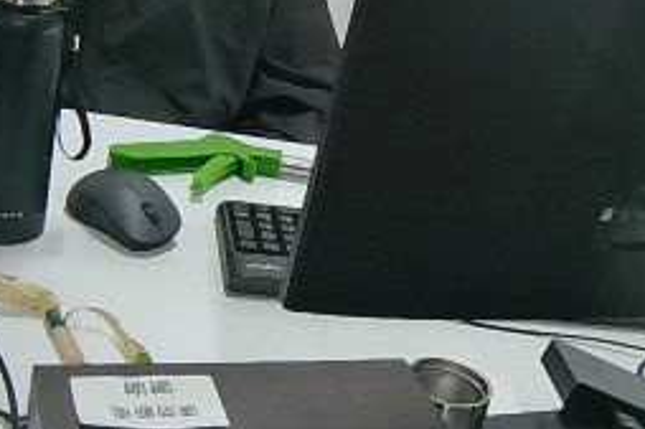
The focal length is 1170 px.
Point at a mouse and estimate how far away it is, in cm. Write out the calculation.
Pixel: (120, 204)
Opposite edges: (80, 180), (173, 233)
Span in pixels = √((173 - 80)² + (233 - 180)²) = 107 px
Real span ≈ 8.9 cm
Depth = focal length · real span / span in pixels = 1170 · 8.9 / 107 = 97.3 cm
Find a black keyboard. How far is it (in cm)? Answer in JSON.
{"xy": [255, 229], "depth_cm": 97.4}
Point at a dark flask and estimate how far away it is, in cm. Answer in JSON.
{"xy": [13, 24], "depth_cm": 83.4}
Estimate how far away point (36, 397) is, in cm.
62.5
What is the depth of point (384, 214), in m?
0.612
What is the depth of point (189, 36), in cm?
132.9
